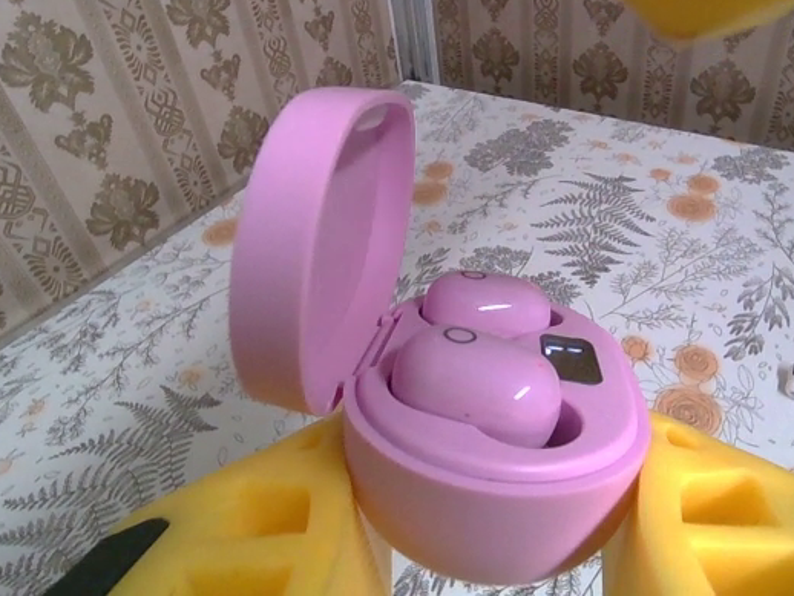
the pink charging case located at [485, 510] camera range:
0.060 m
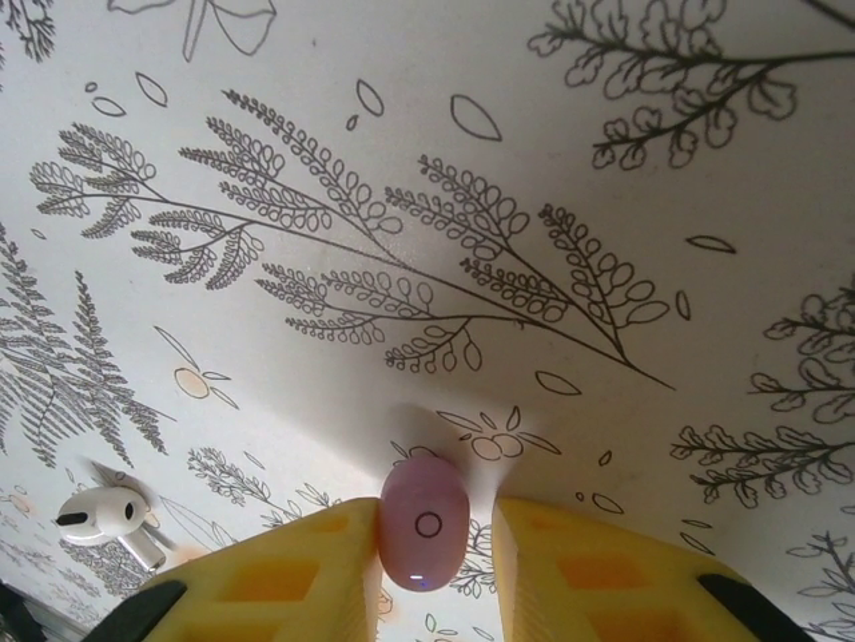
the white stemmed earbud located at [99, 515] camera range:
0.139 m
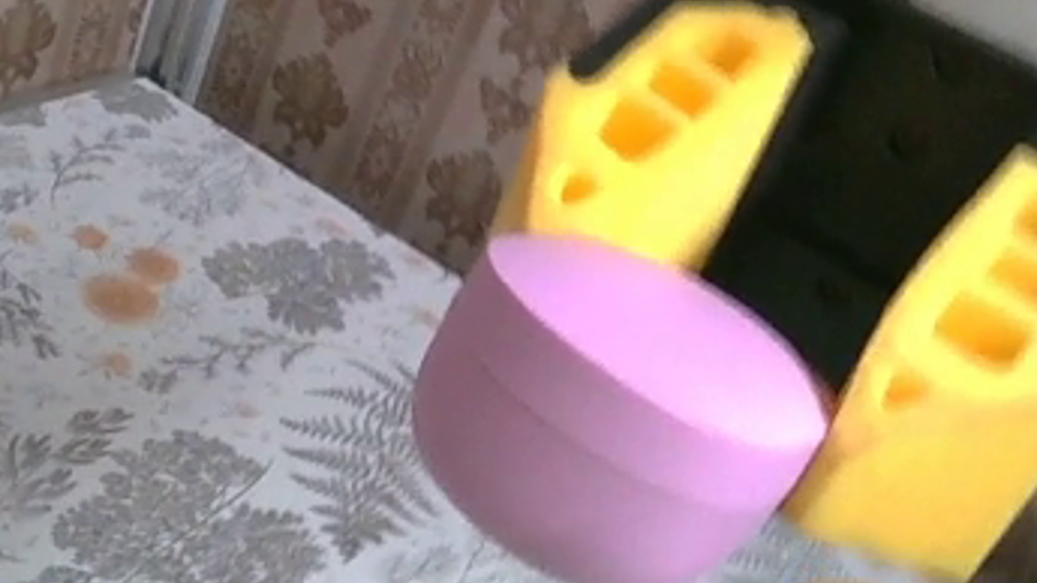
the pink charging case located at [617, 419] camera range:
0.111 m
